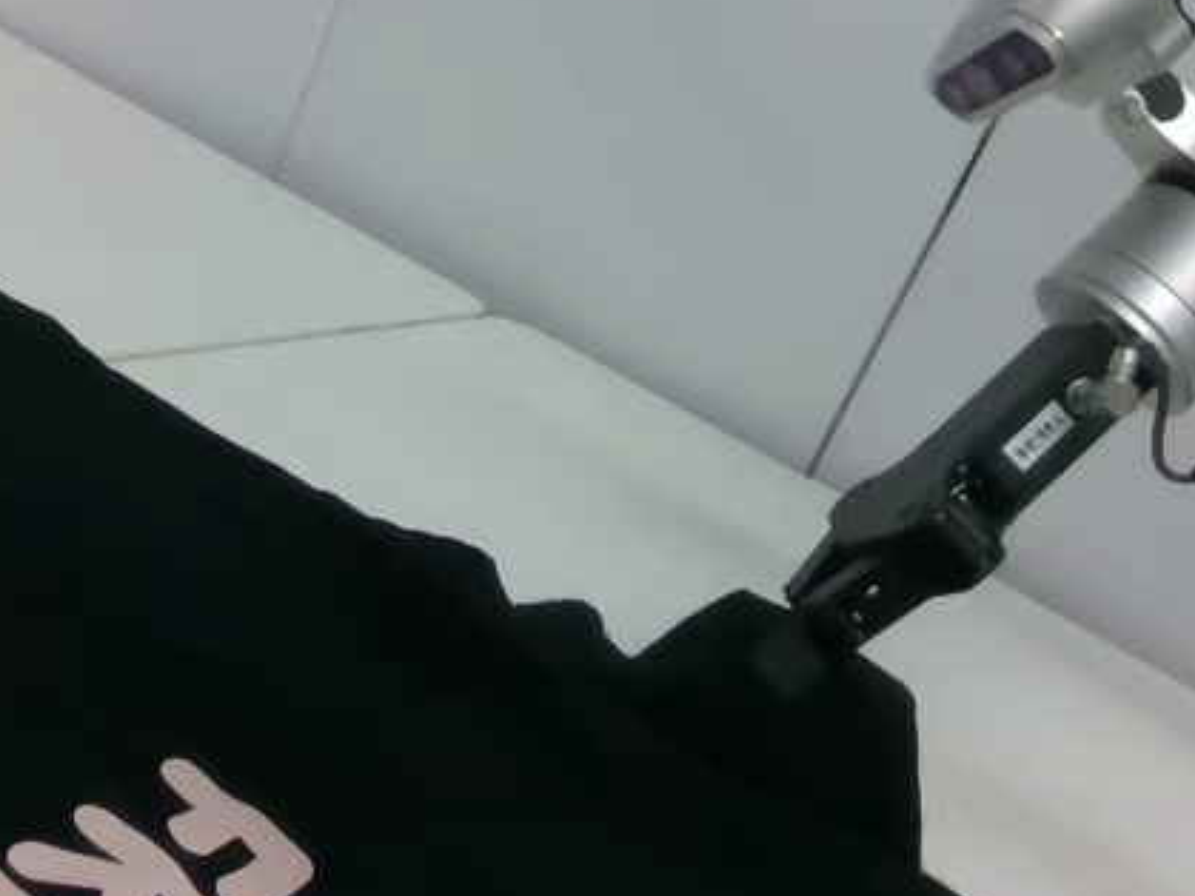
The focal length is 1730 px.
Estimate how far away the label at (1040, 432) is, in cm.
52.7
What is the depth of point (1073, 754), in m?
0.681
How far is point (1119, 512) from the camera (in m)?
0.827
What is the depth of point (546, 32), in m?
0.927
